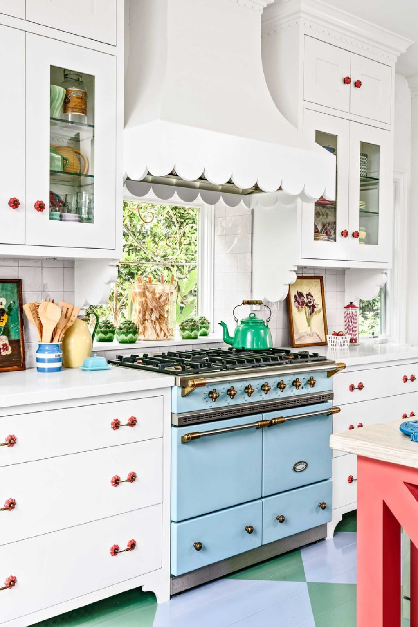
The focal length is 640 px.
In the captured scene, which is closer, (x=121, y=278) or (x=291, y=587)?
(x=291, y=587)

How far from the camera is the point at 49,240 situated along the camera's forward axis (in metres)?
2.54

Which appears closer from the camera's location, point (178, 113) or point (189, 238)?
point (178, 113)

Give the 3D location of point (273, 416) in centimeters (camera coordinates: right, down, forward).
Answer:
(30, 48, 302)

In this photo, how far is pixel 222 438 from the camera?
111 inches

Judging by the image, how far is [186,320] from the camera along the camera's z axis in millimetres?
3600

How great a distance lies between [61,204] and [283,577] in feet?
6.23

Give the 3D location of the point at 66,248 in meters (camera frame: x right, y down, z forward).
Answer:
(-0.57, -0.26, 2.60)

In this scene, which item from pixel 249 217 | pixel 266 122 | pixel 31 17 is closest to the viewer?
pixel 31 17

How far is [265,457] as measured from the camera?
300 cm

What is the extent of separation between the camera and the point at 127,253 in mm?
3545

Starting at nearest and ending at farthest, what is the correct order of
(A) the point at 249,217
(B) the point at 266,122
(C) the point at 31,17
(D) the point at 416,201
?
(C) the point at 31,17 → (B) the point at 266,122 → (A) the point at 249,217 → (D) the point at 416,201

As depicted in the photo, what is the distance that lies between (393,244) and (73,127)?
9.52 feet

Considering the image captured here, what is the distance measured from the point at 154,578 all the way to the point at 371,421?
1.56 meters

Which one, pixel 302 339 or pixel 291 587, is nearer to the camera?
pixel 291 587

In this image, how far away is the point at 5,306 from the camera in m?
2.76

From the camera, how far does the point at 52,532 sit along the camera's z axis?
230 cm

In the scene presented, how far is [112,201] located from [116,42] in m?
0.66

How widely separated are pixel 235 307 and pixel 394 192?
1.81 meters

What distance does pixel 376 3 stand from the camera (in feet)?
11.3

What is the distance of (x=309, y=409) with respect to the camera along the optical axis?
3.19 m

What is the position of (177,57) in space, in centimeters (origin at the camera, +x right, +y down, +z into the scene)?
(-14, -114, 288)

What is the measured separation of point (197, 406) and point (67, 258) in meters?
0.91
